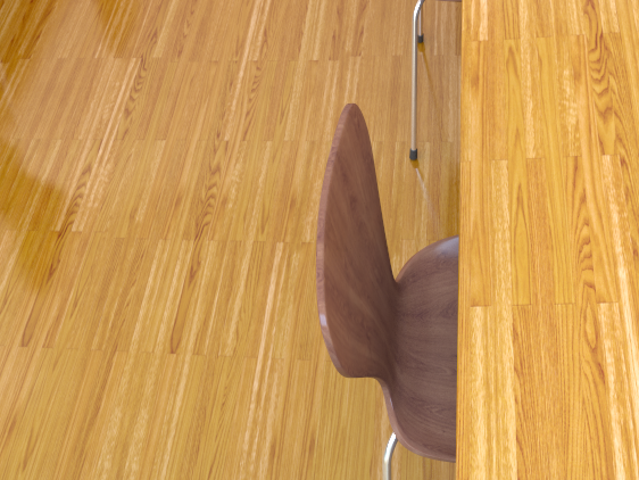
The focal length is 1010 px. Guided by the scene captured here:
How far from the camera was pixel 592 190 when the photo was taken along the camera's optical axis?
1.26 meters

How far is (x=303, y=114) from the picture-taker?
7.77 feet

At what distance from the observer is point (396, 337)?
141cm

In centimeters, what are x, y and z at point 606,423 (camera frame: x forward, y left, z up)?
(104, -30, -19)

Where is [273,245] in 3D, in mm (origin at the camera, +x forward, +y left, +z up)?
(2111, 95, -10)

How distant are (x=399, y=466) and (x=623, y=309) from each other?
2.30 feet

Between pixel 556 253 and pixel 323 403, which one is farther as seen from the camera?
pixel 323 403

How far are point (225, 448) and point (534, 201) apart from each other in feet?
2.68

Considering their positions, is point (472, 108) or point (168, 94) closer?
point (472, 108)

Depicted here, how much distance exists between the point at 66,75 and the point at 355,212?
153 centimetres

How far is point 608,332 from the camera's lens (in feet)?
3.66

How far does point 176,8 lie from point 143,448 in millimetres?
1340

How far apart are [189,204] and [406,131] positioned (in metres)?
0.51

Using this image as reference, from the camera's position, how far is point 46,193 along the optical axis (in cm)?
234

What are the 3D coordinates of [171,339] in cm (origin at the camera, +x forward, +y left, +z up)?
(200, 29, -19)

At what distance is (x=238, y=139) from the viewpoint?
2348 millimetres

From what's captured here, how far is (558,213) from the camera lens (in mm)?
1242

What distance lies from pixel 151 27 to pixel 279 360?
3.83 ft

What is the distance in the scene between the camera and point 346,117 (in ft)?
4.24

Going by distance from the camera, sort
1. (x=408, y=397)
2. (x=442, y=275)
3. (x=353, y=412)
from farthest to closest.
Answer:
1. (x=353, y=412)
2. (x=442, y=275)
3. (x=408, y=397)

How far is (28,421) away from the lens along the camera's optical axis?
193 cm

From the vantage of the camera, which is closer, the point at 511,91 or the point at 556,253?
the point at 556,253

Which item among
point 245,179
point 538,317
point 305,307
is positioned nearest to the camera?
point 538,317
